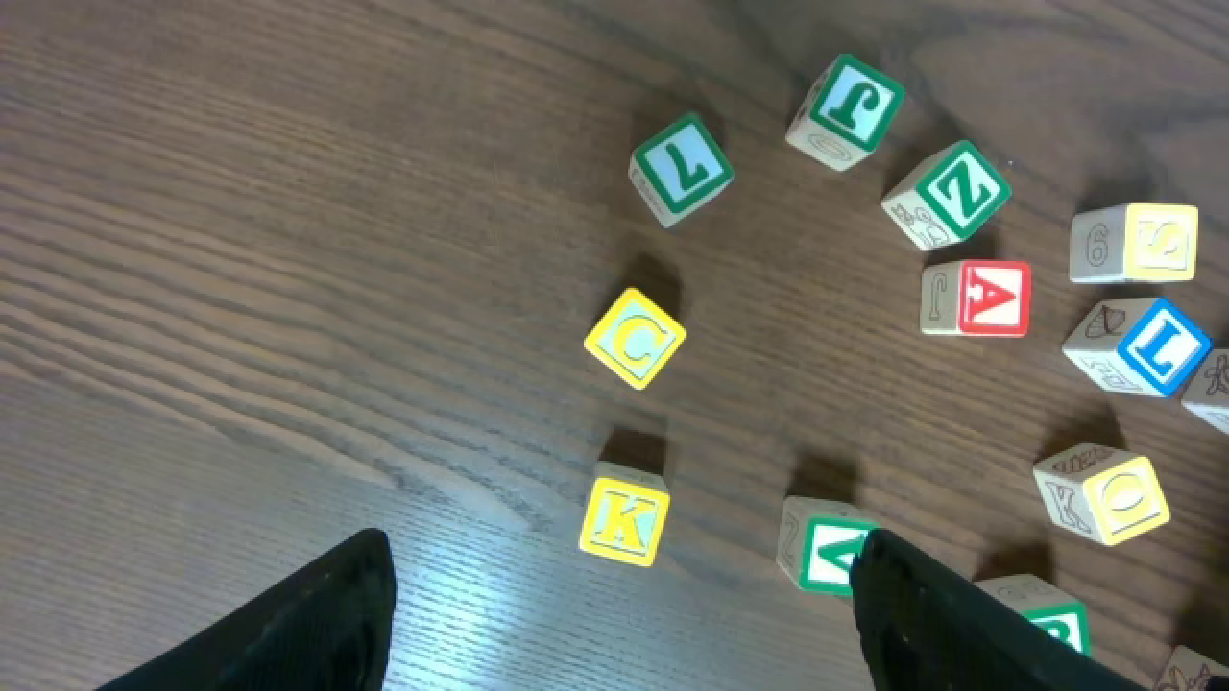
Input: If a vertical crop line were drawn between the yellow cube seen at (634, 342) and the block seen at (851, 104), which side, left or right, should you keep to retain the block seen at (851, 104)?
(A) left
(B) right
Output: (B)
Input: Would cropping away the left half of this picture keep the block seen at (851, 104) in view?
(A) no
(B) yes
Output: (B)
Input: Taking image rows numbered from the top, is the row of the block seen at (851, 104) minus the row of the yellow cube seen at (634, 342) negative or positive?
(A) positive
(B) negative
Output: (B)
